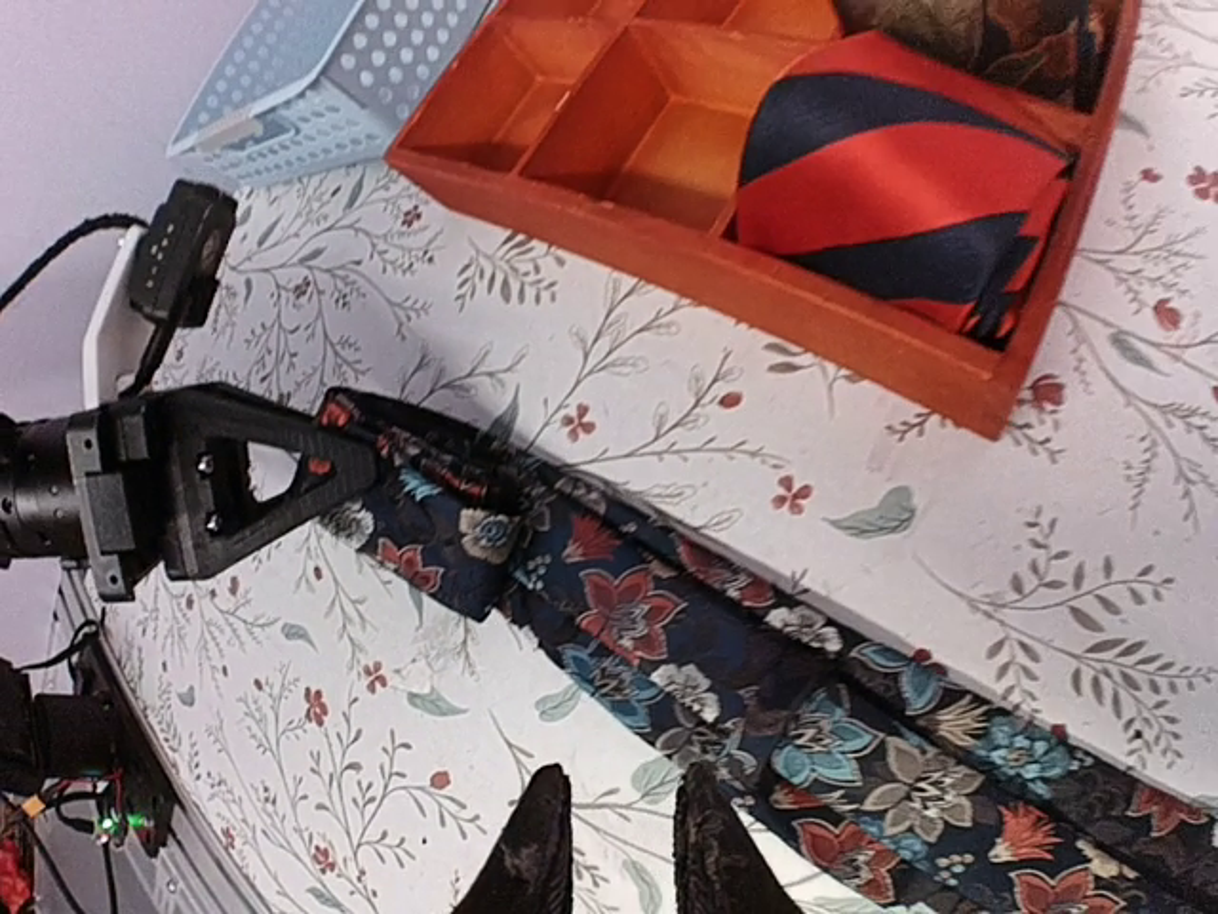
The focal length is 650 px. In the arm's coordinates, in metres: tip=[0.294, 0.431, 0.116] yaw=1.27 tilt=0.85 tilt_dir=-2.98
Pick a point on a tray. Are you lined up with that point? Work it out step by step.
Tray: pixel (762, 298)
Spot straight below the gripper: (620, 785)
Error right in the image ≈ 0.014 m
Error up in the image ≈ 0.115 m
Image right, in the arm's axes = (cos(yaw), sin(yaw)) = (cos(1.27), sin(1.27)) = (0.296, 0.955)
Image up, in the arm's axes = (-sin(yaw), cos(yaw)) = (-0.955, 0.296)
Move = error right · image right + error up · image up = 0.014 · (0.296, 0.955) + 0.115 · (-0.955, 0.296) = (-0.106, 0.047) m
New position = tip + move = (0.294, 0.431) + (-0.106, 0.047) = (0.188, 0.478) m
Length of the move = √((-0.106)² + 0.047²) = 0.116 m
Lined up (within 0.02 m)? 0.116 ≥ 0.02, so no
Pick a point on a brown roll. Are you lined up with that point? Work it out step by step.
Brown roll: pixel (990, 31)
Spot straight below the gripper: (620, 785)
Error right in the image ≈ 0.097 m
Error up in the image ≈ 0.160 m
Image right, in the arm's axes = (cos(yaw), sin(yaw)) = (cos(1.27), sin(1.27)) = (0.296, 0.955)
Image up, in the arm's axes = (-sin(yaw), cos(yaw)) = (-0.955, 0.296)
Move = error right · image right + error up · image up = 0.097 · (0.296, 0.955) + 0.160 · (-0.955, 0.296) = (-0.124, 0.140) m
New position = tip + move = (0.294, 0.431) + (-0.124, 0.140) = (0.170, 0.571) m
Length of the move = √((-0.124)² + 0.140²) = 0.187 m
Lined up (within 0.02 m)? 0.187 ≥ 0.02, so no
